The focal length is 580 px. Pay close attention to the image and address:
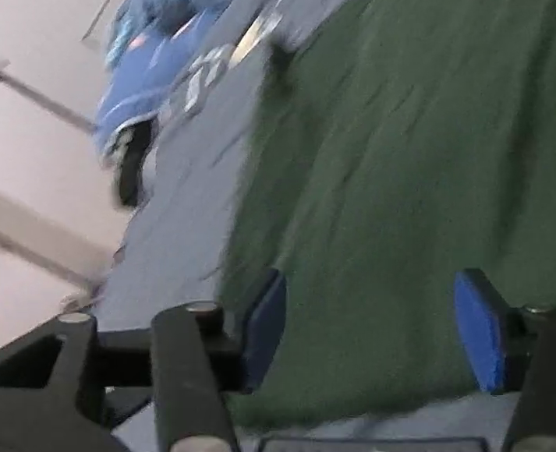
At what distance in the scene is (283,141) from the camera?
386mm

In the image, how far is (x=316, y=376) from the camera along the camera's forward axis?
25.8 cm

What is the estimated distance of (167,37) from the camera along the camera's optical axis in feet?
3.455

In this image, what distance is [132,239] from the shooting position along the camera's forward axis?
2.406ft

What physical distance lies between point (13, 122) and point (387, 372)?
6.805 feet

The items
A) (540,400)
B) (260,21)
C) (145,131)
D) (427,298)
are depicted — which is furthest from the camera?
(145,131)

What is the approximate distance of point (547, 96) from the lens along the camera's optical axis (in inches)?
7.92

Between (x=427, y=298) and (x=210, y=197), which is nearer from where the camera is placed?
(x=427, y=298)

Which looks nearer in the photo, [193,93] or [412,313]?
[412,313]

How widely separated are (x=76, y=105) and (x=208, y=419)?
2261mm

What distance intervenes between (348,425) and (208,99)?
0.538 meters

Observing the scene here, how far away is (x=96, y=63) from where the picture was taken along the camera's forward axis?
7.381 ft

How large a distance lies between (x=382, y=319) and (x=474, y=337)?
123 mm

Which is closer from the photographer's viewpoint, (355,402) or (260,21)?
(355,402)

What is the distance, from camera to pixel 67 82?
2.142 metres

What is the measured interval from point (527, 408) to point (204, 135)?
61.7cm

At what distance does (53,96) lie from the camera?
2086mm

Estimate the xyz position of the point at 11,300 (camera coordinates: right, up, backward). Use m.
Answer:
(-1.115, -0.334, -2.228)

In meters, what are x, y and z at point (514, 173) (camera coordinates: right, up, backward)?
(0.087, 0.018, -0.201)

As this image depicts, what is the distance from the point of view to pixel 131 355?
9.6 cm

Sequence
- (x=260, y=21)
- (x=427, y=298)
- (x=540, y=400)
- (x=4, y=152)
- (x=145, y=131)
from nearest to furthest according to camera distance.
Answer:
(x=540, y=400), (x=427, y=298), (x=260, y=21), (x=145, y=131), (x=4, y=152)

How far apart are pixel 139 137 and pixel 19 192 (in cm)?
102.3

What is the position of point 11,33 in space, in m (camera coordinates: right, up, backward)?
(-1.083, 0.709, -2.037)
